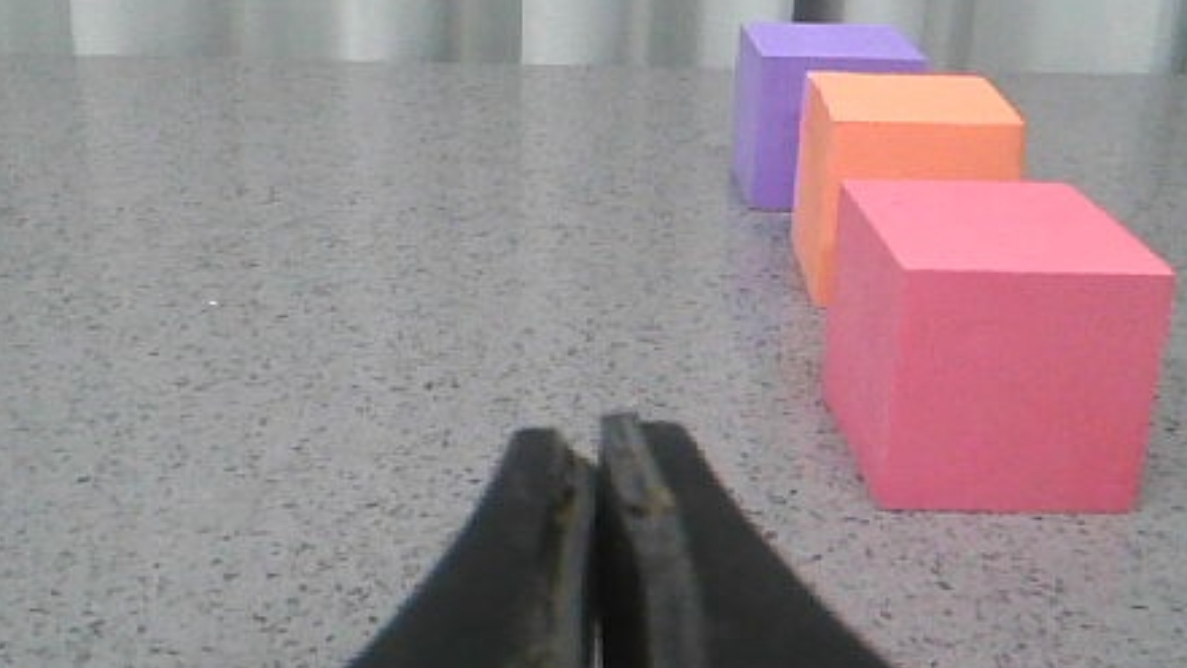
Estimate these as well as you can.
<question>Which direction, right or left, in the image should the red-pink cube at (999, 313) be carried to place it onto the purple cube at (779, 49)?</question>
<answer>left</answer>
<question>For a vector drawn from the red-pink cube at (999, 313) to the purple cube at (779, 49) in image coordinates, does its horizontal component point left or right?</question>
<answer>left</answer>
